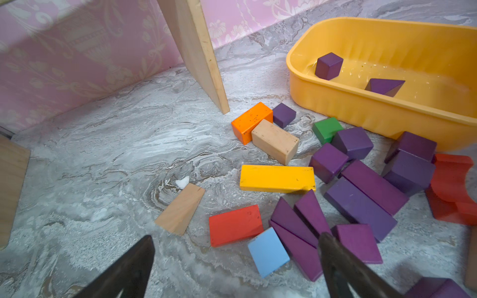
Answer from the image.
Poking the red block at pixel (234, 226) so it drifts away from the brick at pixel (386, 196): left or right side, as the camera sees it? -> right
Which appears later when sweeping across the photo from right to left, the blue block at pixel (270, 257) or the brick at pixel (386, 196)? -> the blue block
